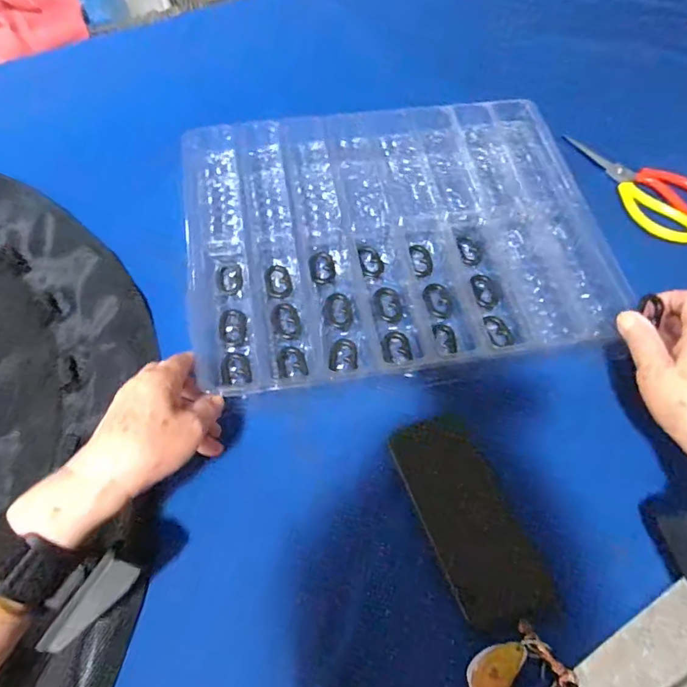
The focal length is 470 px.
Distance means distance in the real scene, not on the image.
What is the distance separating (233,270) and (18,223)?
0.299m

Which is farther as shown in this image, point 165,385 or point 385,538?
point 385,538

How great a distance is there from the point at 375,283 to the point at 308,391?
143 millimetres

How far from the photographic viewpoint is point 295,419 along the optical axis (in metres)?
0.425

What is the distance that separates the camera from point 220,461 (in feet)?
1.342

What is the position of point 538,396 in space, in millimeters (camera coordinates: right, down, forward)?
(185, 50, 451)

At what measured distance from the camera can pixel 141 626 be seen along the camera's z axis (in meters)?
0.350

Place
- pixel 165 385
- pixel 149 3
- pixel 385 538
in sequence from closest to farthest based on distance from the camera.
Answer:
pixel 165 385 < pixel 385 538 < pixel 149 3

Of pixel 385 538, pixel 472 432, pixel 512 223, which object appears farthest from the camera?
pixel 512 223

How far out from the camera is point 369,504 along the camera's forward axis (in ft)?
1.315

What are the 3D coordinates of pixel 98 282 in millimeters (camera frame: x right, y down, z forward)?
(-268, -66, 515)

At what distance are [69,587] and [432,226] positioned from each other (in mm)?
464

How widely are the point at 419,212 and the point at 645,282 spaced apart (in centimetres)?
25.4

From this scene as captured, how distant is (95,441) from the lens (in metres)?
0.312

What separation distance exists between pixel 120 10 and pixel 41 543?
147.3 centimetres

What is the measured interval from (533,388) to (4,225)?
2.074ft

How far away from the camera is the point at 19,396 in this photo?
43.9 cm

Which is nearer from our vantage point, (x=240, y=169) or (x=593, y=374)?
(x=593, y=374)

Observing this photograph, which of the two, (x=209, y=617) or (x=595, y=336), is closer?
(x=209, y=617)

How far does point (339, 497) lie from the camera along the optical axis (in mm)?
404

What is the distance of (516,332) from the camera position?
0.480 meters

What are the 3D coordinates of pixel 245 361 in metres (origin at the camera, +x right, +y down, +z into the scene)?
(-0.093, 0.018, 0.448)

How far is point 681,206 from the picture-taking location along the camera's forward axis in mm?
582
